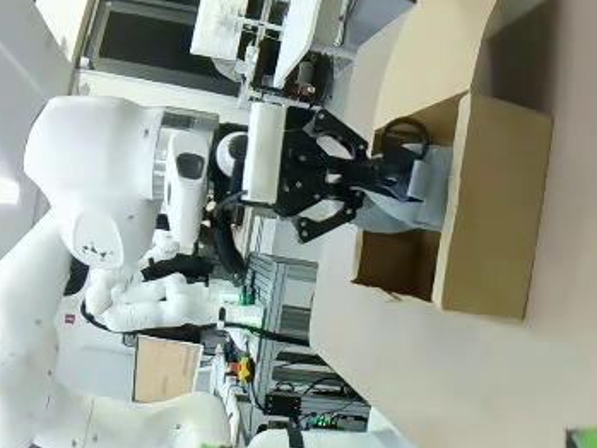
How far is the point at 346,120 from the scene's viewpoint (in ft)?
3.904

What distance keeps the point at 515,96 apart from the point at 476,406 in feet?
0.994

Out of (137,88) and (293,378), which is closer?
(293,378)

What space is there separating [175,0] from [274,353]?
463.5 centimetres

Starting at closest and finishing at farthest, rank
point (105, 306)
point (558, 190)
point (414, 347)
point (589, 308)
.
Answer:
point (589, 308) → point (558, 190) → point (414, 347) → point (105, 306)

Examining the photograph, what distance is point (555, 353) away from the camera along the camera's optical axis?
448 mm

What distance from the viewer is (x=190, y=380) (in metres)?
3.151

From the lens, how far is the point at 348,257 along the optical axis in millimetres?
1040

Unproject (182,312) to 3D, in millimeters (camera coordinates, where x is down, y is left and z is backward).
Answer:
(335, 455, -2365)

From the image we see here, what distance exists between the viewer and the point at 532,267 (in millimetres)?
498

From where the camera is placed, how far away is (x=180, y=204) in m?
0.513

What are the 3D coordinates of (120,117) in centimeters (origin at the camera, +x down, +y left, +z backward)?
(-9.5, 15.8, -52.9)

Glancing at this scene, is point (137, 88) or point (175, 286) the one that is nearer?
point (175, 286)

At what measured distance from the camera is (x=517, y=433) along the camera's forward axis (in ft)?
1.557

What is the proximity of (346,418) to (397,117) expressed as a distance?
1954 mm

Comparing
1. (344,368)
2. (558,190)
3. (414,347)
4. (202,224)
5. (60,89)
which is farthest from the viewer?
(60,89)

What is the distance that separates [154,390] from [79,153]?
2812mm

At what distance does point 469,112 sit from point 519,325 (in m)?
0.188

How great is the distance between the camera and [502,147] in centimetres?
49.0

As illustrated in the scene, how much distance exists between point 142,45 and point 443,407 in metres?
6.001

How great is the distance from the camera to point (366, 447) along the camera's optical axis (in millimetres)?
992

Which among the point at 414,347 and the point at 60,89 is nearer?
the point at 414,347

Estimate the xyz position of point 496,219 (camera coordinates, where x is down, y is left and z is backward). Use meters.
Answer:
(-0.005, -0.162, -0.490)
